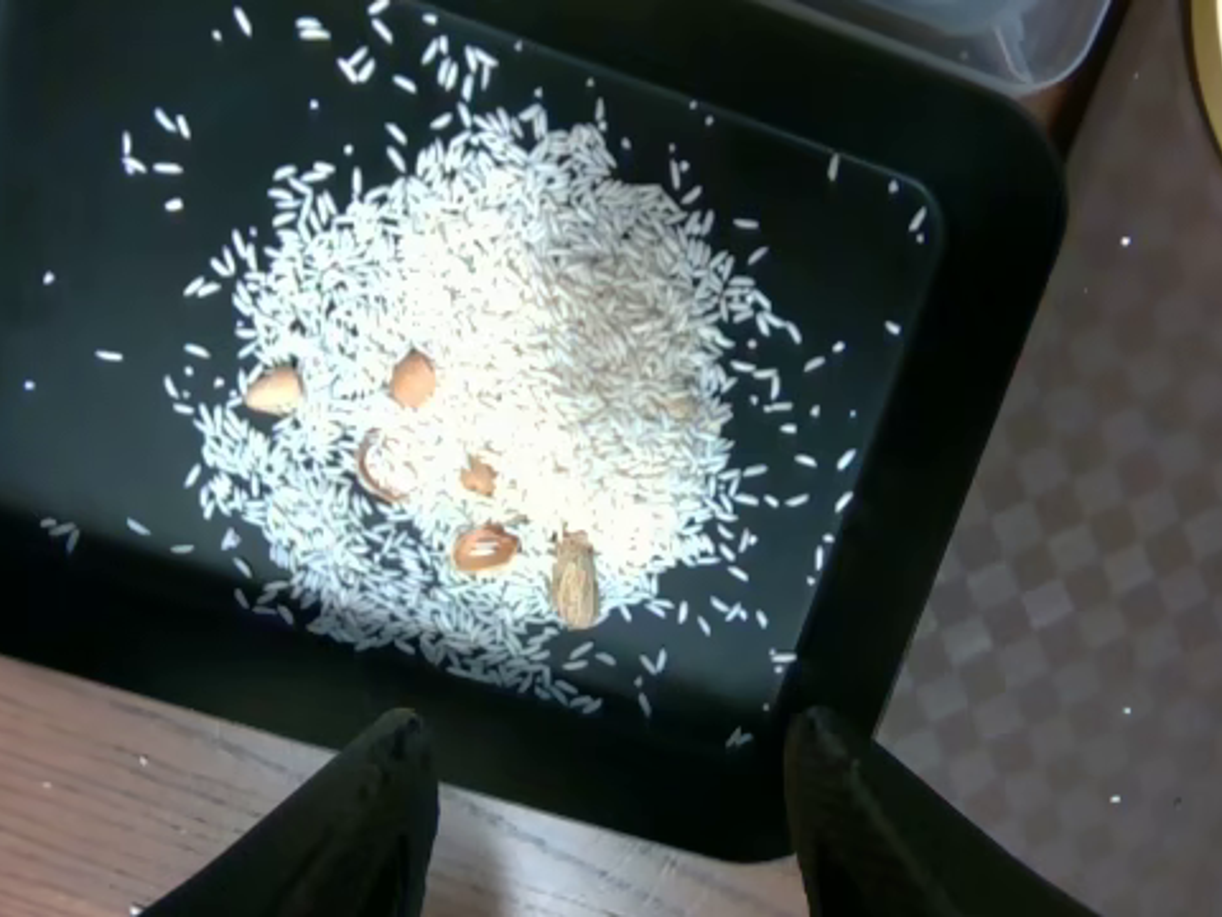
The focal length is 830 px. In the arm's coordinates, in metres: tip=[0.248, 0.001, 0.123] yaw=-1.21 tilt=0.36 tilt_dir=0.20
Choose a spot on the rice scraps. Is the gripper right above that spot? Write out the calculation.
Rice scraps: pixel (525, 360)
Where the gripper would land: (572, 539)
Gap right in the picture ≈ -0.012 m
Gap up in the picture ≈ 0.046 m
Picture right, in the arm's axes = (cos(yaw), sin(yaw)) = (cos(-1.21), sin(-1.21)) = (0.353, -0.936)
Picture up, in the arm's axes = (-sin(yaw), cos(yaw)) = (0.936, 0.353)
Move = gap right * picture right + gap up * picture up = -0.012 * (0.353, -0.936) + 0.046 * (0.936, 0.353) = (0.039, 0.027) m
New position = tip + move = (0.248, 0.001) + (0.039, 0.027) = (0.287, 0.028) m
Length of the move = sqrt(0.039^2 + 0.027^2) = 0.047 m
Lined up (within 0.02 m)? 0.047 >= 0.02, so no
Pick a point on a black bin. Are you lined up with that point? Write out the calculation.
Black bin: pixel (16, 255)
Where the gripper would land: (572, 539)
Gap right in the picture ≈ -0.142 m
Gap up in the picture ≈ 0.073 m
Picture right, in the arm's axes = (cos(yaw), sin(yaw)) = (cos(-1.21), sin(-1.21)) = (0.353, -0.936)
Picture up, in the arm's axes = (-sin(yaw), cos(yaw)) = (0.936, 0.353)
Move = gap right * picture right + gap up * picture up = -0.142 * (0.353, -0.936) + 0.073 * (0.936, 0.353) = (0.018, 0.159) m
New position = tip + move = (0.248, 0.001) + (0.018, 0.159) = (0.266, 0.160) m
Length of the move = sqrt(0.018^2 + 0.159^2) = 0.160 m
Lined up (within 0.02 m)? 0.160 >= 0.02, so no
